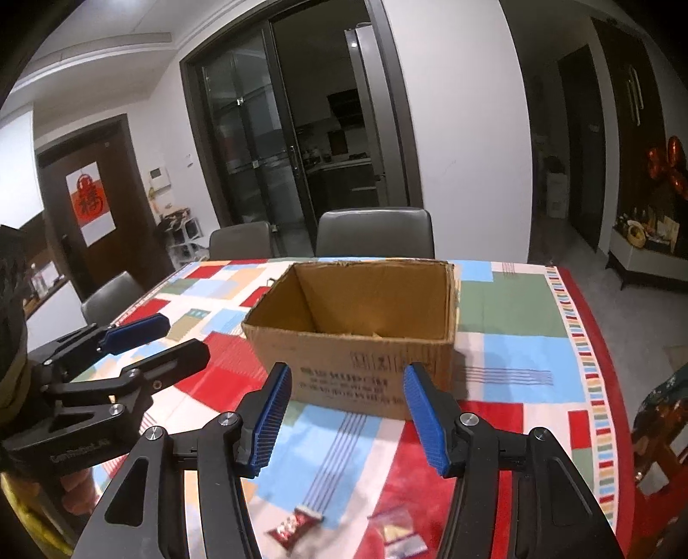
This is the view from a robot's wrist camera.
more distant: point <523, 249> or point <412, 241> ... point <523, 249>
range to point <480, 160> ... 1.058 metres
lens-to-point <161, 255> distance ... 1.968 metres
depth to point <264, 420> ... 0.079 metres
less depth (point <195, 182> vs point <394, 234>) ... point <394, 234>
